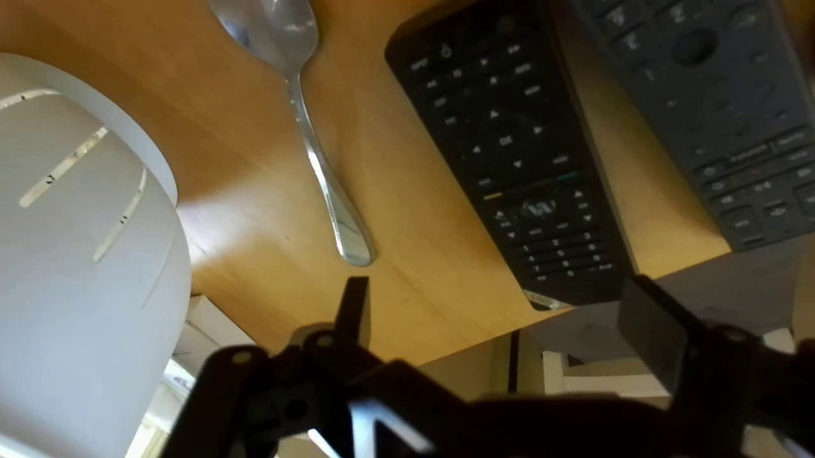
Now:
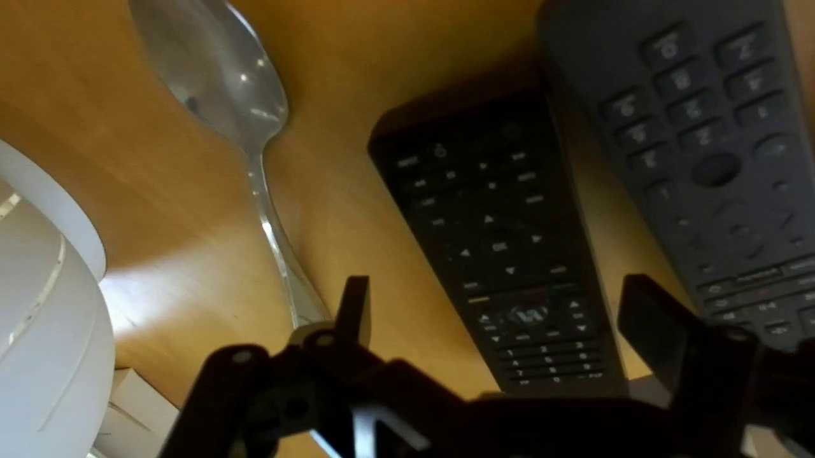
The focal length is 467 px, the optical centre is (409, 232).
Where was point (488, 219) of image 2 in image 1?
[493, 114]
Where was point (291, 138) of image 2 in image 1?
[323, 61]
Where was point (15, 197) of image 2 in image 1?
[103, 130]
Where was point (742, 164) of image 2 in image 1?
[718, 38]
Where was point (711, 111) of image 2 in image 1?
out of view
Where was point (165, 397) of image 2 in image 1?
[233, 321]
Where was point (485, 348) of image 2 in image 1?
[504, 247]
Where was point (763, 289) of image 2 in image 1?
[756, 167]
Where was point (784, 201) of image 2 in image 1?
[762, 73]
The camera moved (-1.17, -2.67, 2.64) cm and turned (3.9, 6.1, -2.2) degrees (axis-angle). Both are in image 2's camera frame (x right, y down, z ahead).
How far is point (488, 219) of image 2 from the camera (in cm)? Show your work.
Same point in image 1: (493, 114)
Lens distortion: small
Corrected for the turn = (493, 114) rotated by (-3.9, -6.1, 2.2) degrees = (445, 151)
Parallax in y = 151 - 219 = -68 px
Pixels from centre = 151 - 232 = -81 px
Depth = (focal length * move down - pixels from centre * move ahead) / parallax = (467 * (-2.67) - (-81) * 2.64) / (-68) = (-1246.89 - (-213.84)) / (-68) = -1033.05 / (-68) = 15.2 cm
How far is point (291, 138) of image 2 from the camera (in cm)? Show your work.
Same point in image 1: (323, 61)
Lens distortion: small
Corrected for the turn = (323, 61) rotated by (-3.9, -6.1, 2.2) degrees = (279, 88)
Parallax in y = 88 - 138 = -50 px
Pixels from centre = 88 - 232 = -144 px
Depth = (focal length * move down - pixels from centre * move ahead) / parallax = (467 * (-2.67) - (-144) * 2.64) / (-50) = (-1246.89 - (-380.16)) / (-50) = -866.73 / (-50) = 17.3 cm
